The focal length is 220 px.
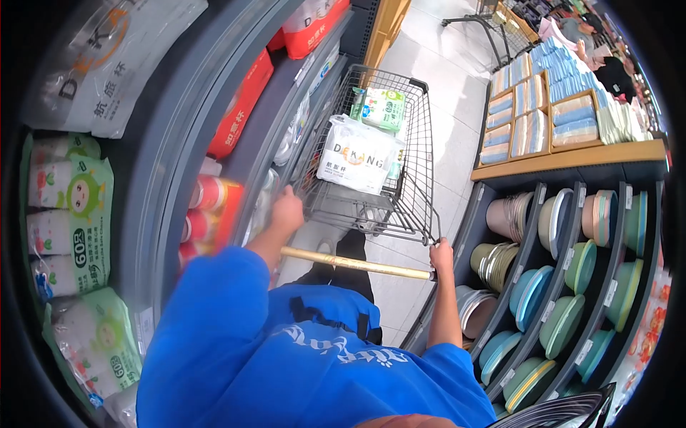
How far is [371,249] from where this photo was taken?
1.639m

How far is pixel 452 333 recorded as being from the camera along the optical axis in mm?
428

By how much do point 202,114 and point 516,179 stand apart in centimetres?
163.6

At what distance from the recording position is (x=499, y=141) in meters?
1.308

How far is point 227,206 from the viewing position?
484 mm

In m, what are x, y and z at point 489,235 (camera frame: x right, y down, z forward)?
(1.261, 0.109, 1.565)

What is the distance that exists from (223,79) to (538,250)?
1.528 meters

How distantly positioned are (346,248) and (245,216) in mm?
927

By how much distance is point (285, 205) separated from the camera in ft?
2.006

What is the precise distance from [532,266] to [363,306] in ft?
3.556

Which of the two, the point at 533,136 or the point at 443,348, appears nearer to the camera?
the point at 443,348

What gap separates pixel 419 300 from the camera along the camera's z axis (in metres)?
1.709

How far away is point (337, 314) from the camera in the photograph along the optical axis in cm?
53.0

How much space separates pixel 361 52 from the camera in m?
0.753

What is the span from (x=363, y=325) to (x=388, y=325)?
1.422m

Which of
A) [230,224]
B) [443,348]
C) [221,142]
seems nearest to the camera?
[443,348]

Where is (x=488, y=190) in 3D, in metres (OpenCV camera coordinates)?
(1.172, -0.251, 1.454)

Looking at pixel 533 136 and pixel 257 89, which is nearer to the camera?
pixel 257 89

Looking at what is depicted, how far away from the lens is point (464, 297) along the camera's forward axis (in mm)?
1379

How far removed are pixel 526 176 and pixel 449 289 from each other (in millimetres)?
1130

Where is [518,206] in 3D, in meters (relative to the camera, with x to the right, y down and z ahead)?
(1.174, -0.106, 1.103)

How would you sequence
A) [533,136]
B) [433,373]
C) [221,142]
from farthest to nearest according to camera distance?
[533,136] → [221,142] → [433,373]

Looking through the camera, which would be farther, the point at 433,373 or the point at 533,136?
the point at 533,136
